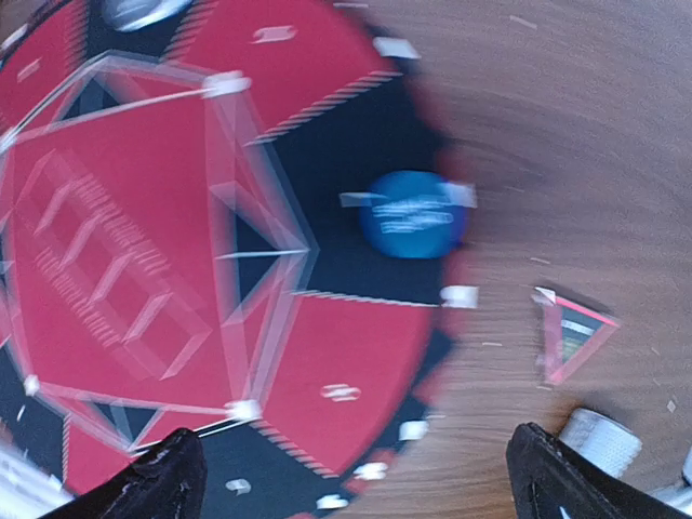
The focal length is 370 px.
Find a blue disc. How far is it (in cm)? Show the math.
Pixel: (409, 218)
Endpoints: (361, 214), (463, 214)
Size in the image = 463 - 361 = 102 px
Physical size ≈ 5.9 cm
Depth = focal length · physical size / size in the image = 370 · 5.9 / 102 = 21.4 cm
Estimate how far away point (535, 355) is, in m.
0.212
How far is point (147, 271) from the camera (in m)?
0.206
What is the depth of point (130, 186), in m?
0.201
